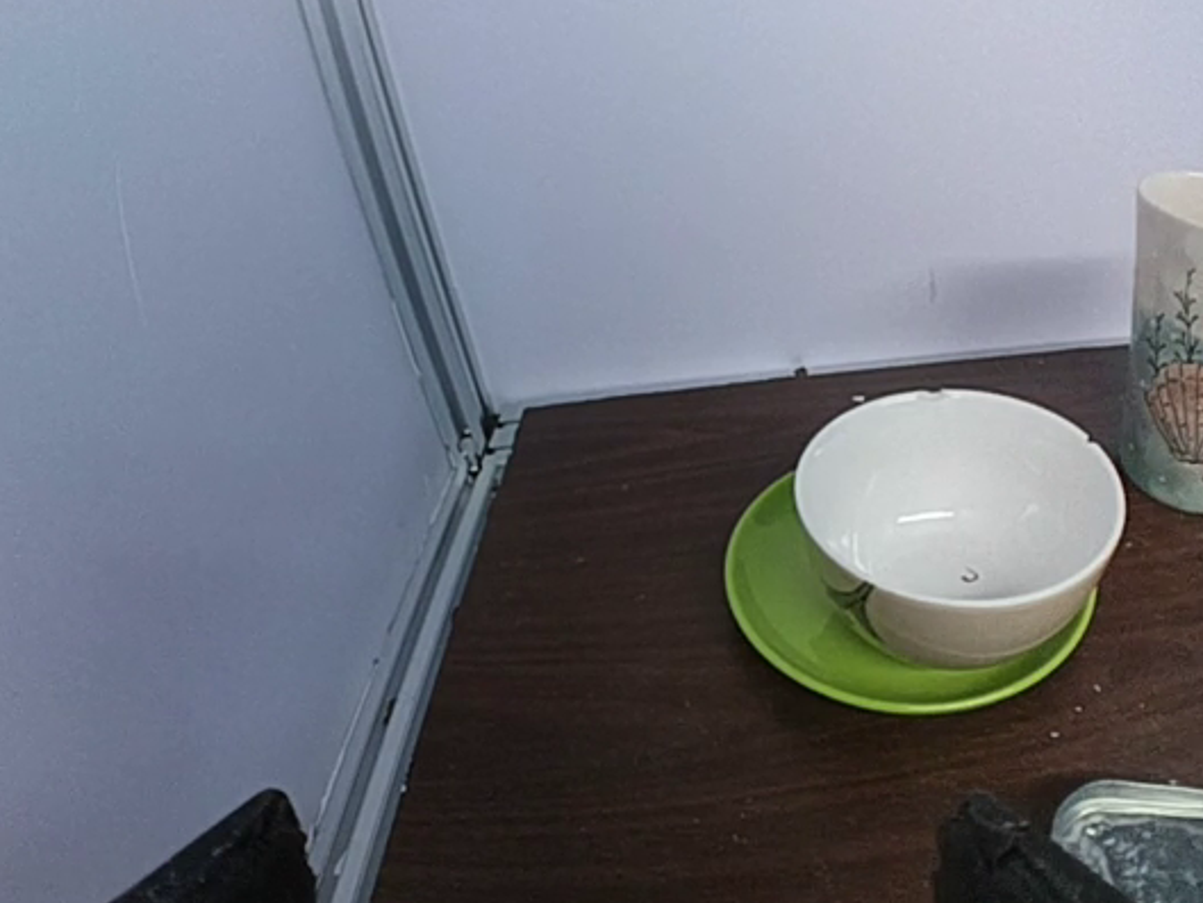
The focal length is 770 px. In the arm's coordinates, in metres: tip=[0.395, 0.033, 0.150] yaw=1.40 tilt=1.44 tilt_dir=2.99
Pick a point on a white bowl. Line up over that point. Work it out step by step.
White bowl: at (967, 508)
Going straight down, the gripper lands: below the image
Offset right in the image ≈ 0.125 m
Offset up in the image ≈ 0.184 m
Image right, in the arm's axes = (cos(yaw), sin(yaw)) = (cos(1.40), sin(1.40)) = (0.170, 0.985)
Image up, in the arm's axes = (-sin(yaw), cos(yaw)) = (-0.985, 0.170)
Move = offset right × image right + offset up × image up = 0.125 × (0.170, 0.985) + 0.184 × (-0.985, 0.170) = (-0.160, 0.154) m
Target = tip + move = (0.395, 0.033) + (-0.160, 0.154) = (0.235, 0.187) m
Length of the move = √((-0.160)² + 0.154²) = 0.222 m
Lined up already (within 0.02 m)? 0.222 ≥ 0.02, so no
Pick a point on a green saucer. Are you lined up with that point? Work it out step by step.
Green saucer: at (785, 610)
Going straight down, the gripper lands: below the image
Offset right in the image ≈ 0.041 m
Offset up in the image ≈ 0.161 m
Image right, in the arm's axes = (cos(yaw), sin(yaw)) = (cos(1.40), sin(1.40)) = (0.170, 0.985)
Image up, in the arm's axes = (-sin(yaw), cos(yaw)) = (-0.985, 0.170)
Move = offset right × image right + offset up × image up = 0.041 × (0.170, 0.985) + 0.161 × (-0.985, 0.170) = (-0.152, 0.068) m
Target = tip + move = (0.395, 0.033) + (-0.152, 0.068) = (0.243, 0.101) m
Length of the move = √((-0.152)² + 0.068²) = 0.167 m
Lined up (within 0.02 m)? 0.167 ≥ 0.02, so no
